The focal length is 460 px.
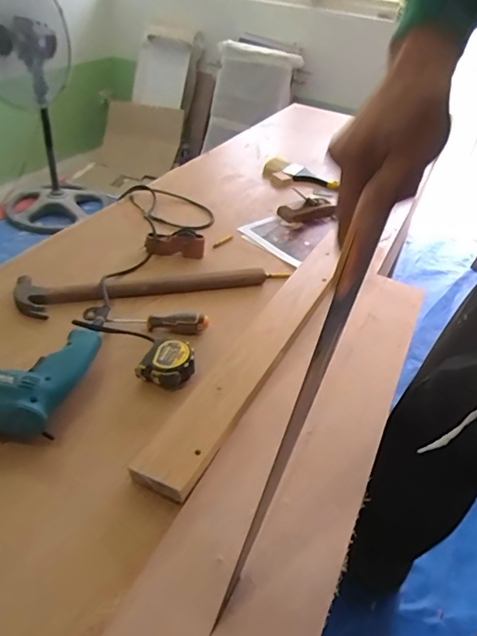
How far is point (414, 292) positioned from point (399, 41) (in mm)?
556

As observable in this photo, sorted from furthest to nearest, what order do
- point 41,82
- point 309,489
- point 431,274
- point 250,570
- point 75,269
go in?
point 431,274 > point 41,82 > point 75,269 > point 309,489 > point 250,570

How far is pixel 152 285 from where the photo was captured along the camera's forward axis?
2.695ft

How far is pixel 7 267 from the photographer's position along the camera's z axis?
823 mm

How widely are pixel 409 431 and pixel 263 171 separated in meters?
0.910

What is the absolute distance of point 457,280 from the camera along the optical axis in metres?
2.112

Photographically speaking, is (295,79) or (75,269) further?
(295,79)

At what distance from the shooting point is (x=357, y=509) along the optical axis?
1.716ft

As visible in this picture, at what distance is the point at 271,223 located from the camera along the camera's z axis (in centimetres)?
107.4

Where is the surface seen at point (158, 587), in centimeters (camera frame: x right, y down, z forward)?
(-7.6, 25.7, 44.2)

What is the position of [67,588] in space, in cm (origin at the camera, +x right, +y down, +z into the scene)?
(-16.5, 26.2, 44.9)

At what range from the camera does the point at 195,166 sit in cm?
127.0

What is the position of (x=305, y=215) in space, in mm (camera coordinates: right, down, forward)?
(157, -240, 1094)

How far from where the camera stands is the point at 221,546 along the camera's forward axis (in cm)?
46.3

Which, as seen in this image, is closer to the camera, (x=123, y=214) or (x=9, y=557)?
(x=9, y=557)

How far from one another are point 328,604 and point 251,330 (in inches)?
15.14

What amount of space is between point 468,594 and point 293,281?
82.7 cm

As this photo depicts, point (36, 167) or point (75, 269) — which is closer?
point (75, 269)

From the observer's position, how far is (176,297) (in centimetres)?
80.9

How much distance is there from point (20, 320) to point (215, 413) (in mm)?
380

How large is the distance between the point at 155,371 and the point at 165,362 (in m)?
0.018

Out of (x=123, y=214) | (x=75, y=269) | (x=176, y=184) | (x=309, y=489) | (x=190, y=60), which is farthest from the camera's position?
(x=190, y=60)

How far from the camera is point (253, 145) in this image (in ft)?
4.814
